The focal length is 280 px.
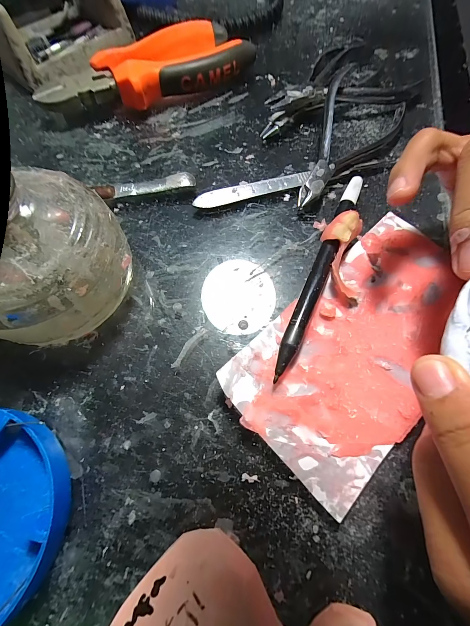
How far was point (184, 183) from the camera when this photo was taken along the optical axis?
0.569 ft

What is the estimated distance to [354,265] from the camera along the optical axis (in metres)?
0.155

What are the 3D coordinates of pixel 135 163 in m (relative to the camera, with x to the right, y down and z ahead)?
(-0.067, -0.101, 0.188)

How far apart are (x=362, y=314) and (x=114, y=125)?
212 millimetres

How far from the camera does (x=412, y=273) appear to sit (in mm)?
154

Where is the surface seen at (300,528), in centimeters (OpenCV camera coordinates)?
(2.7, 8.8, 11.4)

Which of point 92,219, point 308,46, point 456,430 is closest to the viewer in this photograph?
point 456,430

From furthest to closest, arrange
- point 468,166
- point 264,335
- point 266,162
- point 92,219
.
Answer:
point 266,162, point 264,335, point 92,219, point 468,166

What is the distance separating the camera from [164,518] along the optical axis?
0.112 meters

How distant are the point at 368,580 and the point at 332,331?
9.8 centimetres

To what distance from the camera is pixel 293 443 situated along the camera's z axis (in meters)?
0.119

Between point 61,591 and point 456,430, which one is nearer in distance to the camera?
point 456,430

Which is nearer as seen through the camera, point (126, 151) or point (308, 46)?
point (126, 151)

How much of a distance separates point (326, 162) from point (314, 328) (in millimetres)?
106

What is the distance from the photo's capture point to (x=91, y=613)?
0.326 ft

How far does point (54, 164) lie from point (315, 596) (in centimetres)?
26.8

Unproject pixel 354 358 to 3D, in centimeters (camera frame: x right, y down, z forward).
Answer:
(5.8, 2.2, 13.5)

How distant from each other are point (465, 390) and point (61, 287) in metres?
0.132

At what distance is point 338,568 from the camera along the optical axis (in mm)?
108

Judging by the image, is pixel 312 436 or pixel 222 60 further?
pixel 222 60

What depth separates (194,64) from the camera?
197 mm

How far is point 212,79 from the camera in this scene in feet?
0.677

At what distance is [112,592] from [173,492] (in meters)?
0.036
